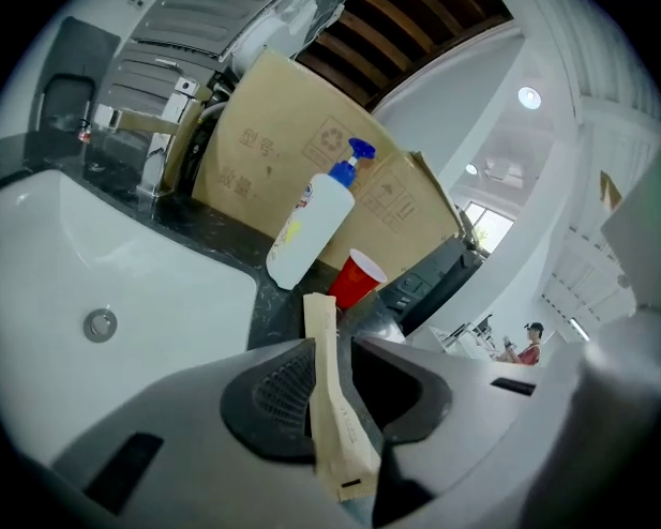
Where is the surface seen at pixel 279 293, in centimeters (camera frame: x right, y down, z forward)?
(-6.5, 3.8, 19.9)

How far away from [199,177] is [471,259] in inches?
63.53

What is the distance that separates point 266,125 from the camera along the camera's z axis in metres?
0.18

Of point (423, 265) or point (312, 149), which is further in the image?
point (423, 265)

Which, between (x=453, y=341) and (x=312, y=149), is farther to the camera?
(x=453, y=341)

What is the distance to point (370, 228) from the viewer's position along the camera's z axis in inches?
12.04

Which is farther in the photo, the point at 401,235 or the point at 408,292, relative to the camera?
the point at 408,292

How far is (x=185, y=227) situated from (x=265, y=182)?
137 millimetres

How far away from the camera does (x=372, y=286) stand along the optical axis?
0.781ft

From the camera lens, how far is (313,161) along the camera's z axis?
0.720ft

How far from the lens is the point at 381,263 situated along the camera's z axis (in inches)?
14.81

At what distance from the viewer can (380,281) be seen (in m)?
0.24

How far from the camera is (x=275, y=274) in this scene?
0.20 metres

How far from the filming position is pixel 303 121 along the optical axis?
0.18 meters

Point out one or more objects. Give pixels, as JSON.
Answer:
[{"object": "thin tan packet", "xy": [327, 375]}]

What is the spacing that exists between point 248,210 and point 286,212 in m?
0.07

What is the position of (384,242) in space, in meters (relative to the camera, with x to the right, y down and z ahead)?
(0.114, -0.047, 0.331)

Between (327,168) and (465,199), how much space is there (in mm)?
5142
